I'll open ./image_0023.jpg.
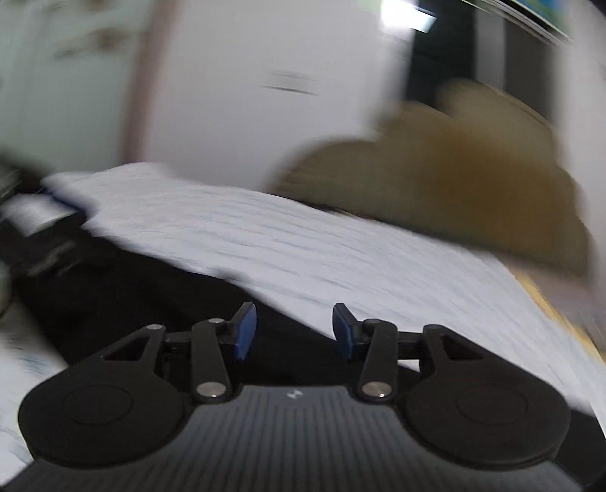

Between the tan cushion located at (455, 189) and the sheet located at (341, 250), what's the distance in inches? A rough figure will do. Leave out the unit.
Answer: 31
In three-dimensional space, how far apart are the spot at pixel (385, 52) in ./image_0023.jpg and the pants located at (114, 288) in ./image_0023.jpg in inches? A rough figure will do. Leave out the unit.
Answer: 52
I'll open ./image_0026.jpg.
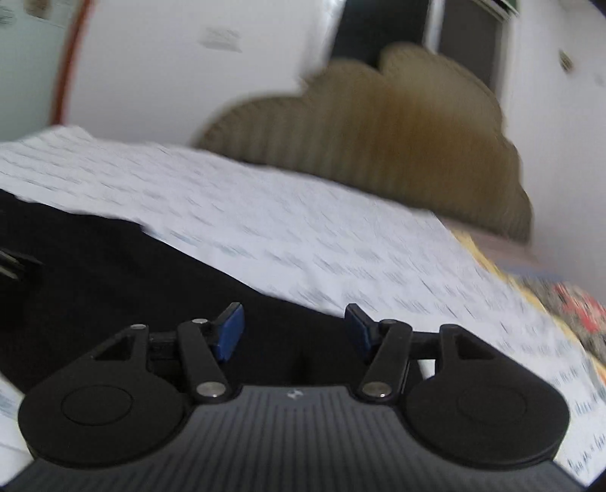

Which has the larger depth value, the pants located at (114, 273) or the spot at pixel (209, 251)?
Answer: spot at pixel (209, 251)
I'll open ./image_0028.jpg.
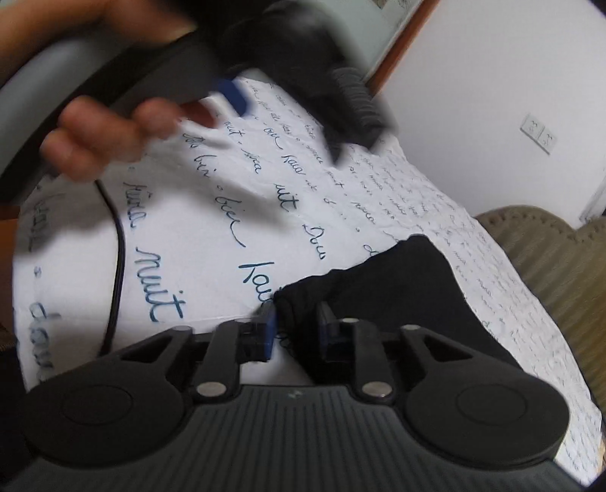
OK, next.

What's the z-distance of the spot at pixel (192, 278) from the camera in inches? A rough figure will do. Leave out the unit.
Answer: 5
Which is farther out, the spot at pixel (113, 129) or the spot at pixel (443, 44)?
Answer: spot at pixel (443, 44)
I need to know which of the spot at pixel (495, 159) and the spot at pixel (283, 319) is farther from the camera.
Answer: spot at pixel (495, 159)
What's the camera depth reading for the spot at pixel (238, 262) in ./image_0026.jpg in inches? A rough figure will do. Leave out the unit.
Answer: 12
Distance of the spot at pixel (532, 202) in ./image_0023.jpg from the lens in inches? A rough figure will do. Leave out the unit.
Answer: 39
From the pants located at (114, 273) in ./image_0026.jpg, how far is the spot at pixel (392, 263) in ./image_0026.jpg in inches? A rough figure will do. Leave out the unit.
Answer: 14
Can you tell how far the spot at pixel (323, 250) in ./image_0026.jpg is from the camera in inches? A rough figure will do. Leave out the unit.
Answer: 15
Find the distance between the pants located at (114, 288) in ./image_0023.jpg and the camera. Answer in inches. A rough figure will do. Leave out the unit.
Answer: 10
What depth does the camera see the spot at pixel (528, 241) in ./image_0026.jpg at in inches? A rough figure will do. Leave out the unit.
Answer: 52
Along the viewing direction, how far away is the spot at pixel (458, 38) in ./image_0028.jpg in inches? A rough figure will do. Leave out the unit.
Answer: 35
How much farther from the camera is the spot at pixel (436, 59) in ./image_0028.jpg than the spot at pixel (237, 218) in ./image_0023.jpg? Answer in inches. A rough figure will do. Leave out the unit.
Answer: 15
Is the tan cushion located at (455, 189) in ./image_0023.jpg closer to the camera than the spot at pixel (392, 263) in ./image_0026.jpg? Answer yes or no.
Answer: No.
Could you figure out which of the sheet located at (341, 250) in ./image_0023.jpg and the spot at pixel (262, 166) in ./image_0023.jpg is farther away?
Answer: spot at pixel (262, 166) in ./image_0023.jpg
